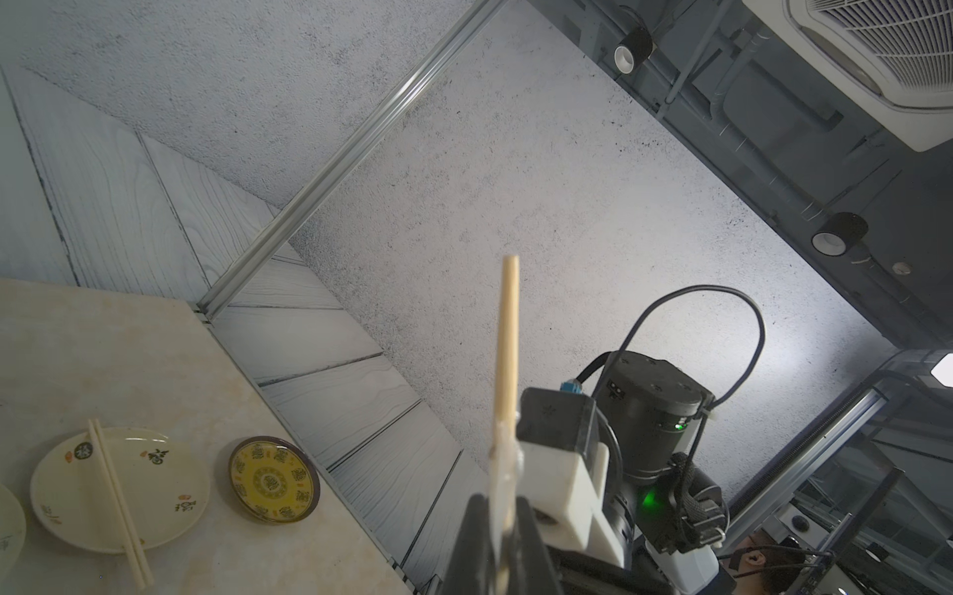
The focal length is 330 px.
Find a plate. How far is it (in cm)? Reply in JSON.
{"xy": [276, 486], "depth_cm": 50.6}
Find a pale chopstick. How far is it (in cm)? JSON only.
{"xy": [127, 525], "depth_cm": 33.9}
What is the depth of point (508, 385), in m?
0.083
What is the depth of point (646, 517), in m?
0.243
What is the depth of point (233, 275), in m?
0.676
